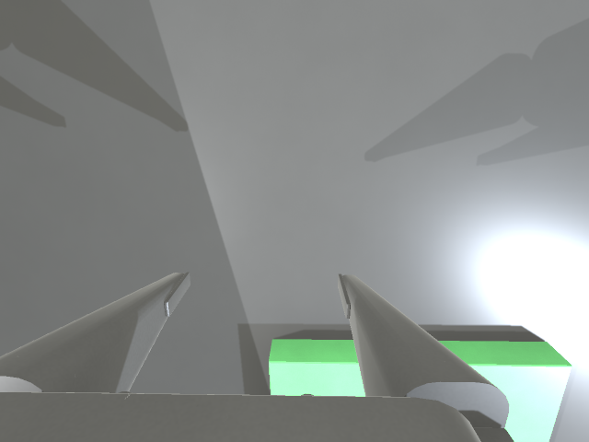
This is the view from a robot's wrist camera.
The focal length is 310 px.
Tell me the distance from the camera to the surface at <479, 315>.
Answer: 0.253 metres.
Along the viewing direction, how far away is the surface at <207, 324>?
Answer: 0.268 metres.
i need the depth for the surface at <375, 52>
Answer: 0.198 metres.
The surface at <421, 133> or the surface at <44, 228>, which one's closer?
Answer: The surface at <421, 133>.
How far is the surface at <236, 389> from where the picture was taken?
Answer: 0.289 metres.
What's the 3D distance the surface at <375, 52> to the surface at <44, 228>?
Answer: 0.279 metres.
